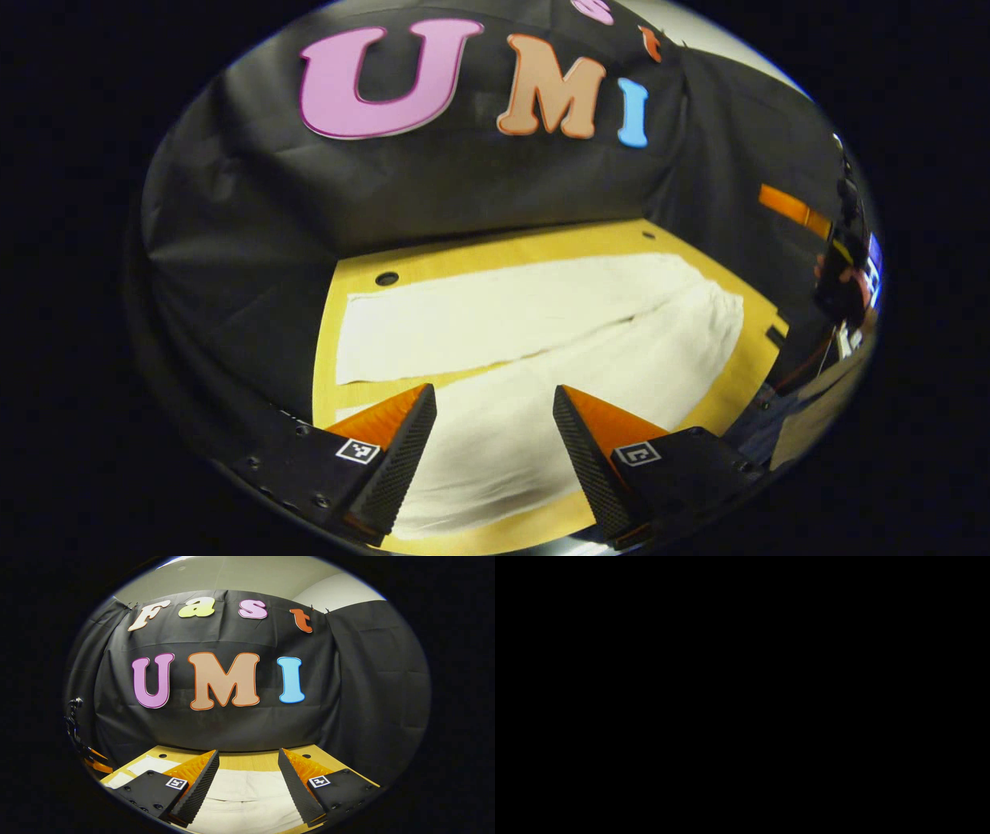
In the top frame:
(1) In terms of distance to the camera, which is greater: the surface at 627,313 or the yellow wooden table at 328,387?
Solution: surface at 627,313
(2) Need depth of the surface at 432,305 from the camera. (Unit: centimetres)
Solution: 47.1
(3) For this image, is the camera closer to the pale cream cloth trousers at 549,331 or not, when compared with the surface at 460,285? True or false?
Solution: true
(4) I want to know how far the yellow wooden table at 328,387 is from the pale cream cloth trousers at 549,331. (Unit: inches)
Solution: 15.0
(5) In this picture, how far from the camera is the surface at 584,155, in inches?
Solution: 22.8
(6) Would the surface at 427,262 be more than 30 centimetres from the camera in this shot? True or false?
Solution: true
